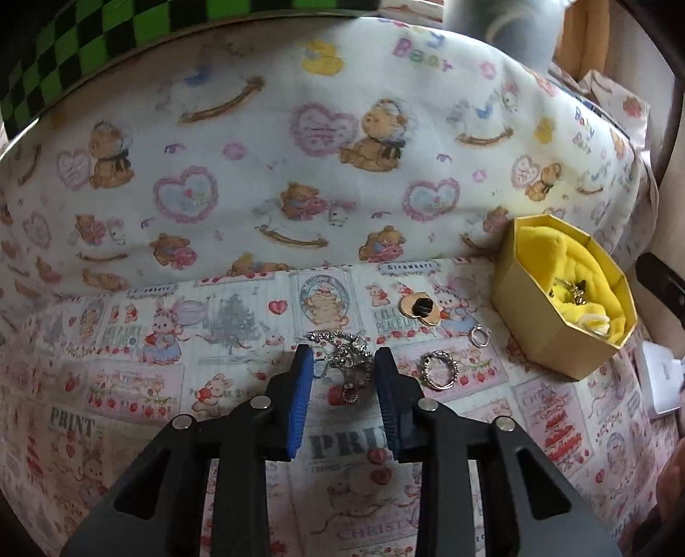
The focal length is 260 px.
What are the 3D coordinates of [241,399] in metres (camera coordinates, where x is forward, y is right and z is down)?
(0.110, -0.047, 0.054)

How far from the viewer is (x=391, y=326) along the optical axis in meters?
0.140

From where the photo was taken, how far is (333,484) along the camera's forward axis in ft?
0.290

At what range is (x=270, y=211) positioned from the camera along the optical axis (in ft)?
0.424

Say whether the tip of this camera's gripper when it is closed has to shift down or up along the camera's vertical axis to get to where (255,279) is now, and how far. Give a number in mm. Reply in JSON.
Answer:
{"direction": "up", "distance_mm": 39}

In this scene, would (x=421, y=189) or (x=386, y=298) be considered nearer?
(x=421, y=189)

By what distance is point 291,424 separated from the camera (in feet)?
0.233

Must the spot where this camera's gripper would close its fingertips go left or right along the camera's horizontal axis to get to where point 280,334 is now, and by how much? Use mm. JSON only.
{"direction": "left", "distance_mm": 31}

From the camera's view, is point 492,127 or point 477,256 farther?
point 477,256

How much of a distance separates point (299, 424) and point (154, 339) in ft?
0.343

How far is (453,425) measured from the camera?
0.212 feet

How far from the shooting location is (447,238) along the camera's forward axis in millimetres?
164

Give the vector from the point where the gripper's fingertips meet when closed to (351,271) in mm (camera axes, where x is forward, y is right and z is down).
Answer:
(33, 7, -44)

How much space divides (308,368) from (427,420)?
55 mm

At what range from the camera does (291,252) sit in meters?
0.153

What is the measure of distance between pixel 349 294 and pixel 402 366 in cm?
5.1

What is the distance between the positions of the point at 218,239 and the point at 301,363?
0.282 feet

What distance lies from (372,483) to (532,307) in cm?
12.3

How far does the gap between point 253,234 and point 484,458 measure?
147 millimetres

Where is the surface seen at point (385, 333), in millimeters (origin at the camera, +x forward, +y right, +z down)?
(138, 24, 25)

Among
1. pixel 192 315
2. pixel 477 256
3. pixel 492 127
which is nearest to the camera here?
pixel 492 127

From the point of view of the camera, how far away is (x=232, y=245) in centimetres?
14.2

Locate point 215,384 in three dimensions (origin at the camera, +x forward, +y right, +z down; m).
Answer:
(0.112, -0.061, 0.048)

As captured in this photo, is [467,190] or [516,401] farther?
[467,190]

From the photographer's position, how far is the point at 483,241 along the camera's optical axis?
171mm

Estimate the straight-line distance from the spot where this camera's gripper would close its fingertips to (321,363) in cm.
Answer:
1.1

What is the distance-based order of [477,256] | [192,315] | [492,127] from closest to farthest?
1. [492,127]
2. [192,315]
3. [477,256]
